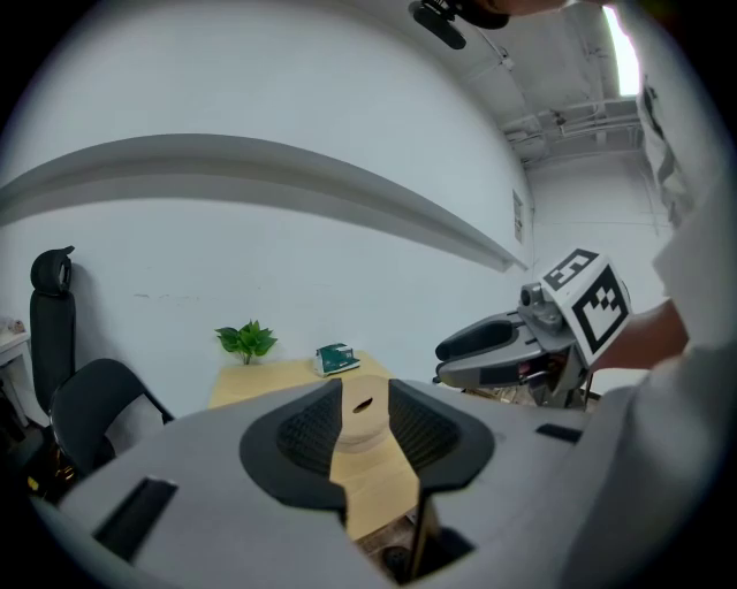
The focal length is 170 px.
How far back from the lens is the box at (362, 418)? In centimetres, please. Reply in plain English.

In this image, the depth of the box at (362, 418) is roughly 33.2 centimetres.

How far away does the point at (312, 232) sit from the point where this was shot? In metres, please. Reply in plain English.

From the lens, the point at (312, 232) is about 0.646 metres away.

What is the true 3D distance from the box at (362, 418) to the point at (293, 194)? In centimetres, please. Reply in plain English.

Taking depth into account, the box at (362, 418) and the point at (293, 194) are 75.2 centimetres apart.

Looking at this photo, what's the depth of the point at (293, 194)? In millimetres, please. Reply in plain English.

From the viewpoint of this photo, the point at (293, 194) is 583 millimetres away.

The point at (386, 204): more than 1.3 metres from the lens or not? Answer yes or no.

no

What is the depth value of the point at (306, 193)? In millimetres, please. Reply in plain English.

The distance from the camera to the point at (306, 193) is 609 millimetres.

